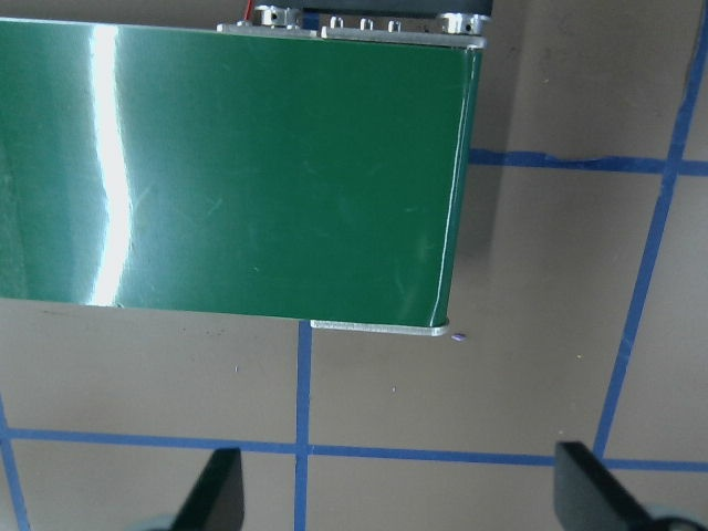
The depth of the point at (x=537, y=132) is 33 cm.
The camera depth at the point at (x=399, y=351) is 38 cm.
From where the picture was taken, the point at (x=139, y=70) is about 25 cm away.
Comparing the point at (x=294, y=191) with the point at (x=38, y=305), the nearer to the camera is the point at (x=294, y=191).
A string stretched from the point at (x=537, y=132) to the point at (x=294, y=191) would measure 16 cm.
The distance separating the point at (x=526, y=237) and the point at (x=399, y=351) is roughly 12 cm.
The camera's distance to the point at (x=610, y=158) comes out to 33 cm.
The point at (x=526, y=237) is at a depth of 35 cm.
